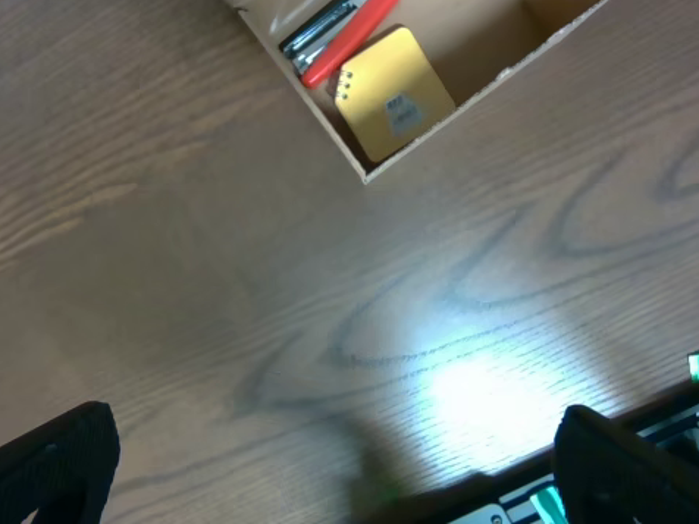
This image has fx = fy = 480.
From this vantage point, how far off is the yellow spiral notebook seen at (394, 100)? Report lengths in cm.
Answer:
Roughly 38.2 cm.
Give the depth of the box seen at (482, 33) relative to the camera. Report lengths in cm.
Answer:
About 38.0 cm.
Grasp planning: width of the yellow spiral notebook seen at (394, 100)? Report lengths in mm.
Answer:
Looks like 78 mm.
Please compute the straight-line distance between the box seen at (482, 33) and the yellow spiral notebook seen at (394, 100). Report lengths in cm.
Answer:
My estimate is 8.9 cm.
